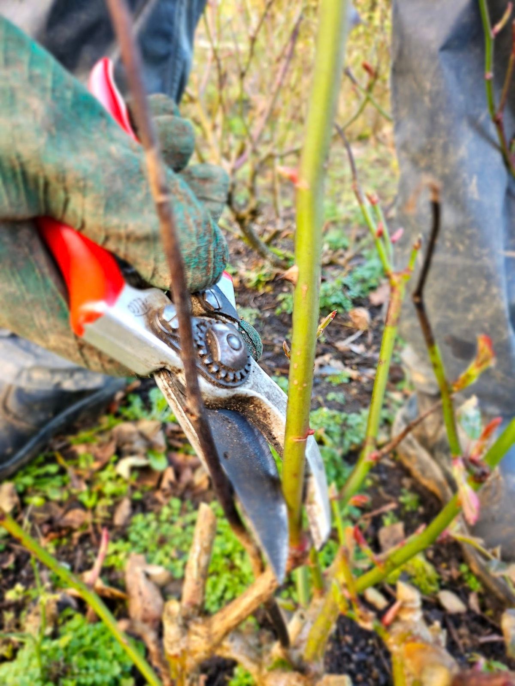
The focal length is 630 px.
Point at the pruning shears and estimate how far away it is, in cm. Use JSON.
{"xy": [219, 367], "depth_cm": 20.2}
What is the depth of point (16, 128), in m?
0.18
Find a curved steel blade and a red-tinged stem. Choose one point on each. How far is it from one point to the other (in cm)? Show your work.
Curved steel blade: at (242, 470), depth ≈ 22.1 cm
Red-tinged stem: at (376, 392), depth ≈ 22.5 cm
Difference in the image plane ≈ 5.5 cm
Depth difference = 22.5 - 22.1 = 0.4 cm
Total distance = √(difference in the image plane² + depth difference²) = √(5.5² + 0.4²) = 5.5 cm
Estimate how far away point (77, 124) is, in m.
0.19
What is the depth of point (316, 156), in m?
0.13
